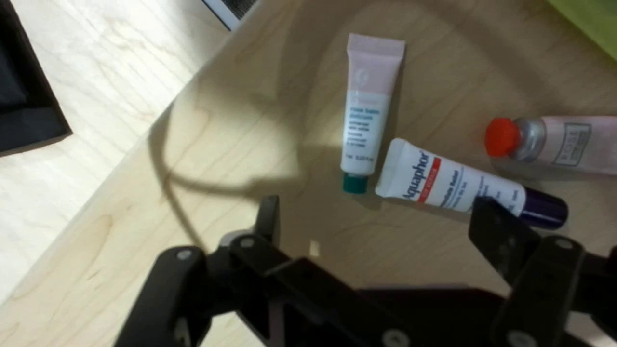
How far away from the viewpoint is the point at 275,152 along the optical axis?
0.172 m

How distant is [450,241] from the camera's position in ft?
0.600

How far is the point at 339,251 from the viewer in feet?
0.614

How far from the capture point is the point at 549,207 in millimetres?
162

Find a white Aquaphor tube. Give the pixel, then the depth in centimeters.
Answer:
[452, 180], 15.7 centimeters

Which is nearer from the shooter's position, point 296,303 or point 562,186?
point 296,303

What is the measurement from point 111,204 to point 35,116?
0.115 m

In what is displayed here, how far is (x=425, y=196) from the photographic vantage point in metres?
0.162

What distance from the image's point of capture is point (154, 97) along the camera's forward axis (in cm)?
24.3

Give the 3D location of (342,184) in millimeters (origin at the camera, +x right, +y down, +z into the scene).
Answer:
(16, 5, 175)

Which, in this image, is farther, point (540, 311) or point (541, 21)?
point (541, 21)

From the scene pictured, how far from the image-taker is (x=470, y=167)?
17.0 cm

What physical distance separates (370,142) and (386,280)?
7.9 cm

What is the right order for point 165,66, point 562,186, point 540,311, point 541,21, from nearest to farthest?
point 540,311 < point 541,21 < point 562,186 < point 165,66

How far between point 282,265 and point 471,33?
127mm

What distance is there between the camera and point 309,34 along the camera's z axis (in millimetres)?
154

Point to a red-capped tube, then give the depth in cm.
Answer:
(573, 145), 15.2 cm

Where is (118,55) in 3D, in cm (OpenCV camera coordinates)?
(-12.7, -7.9, 23.6)

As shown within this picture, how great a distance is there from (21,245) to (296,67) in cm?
27.8
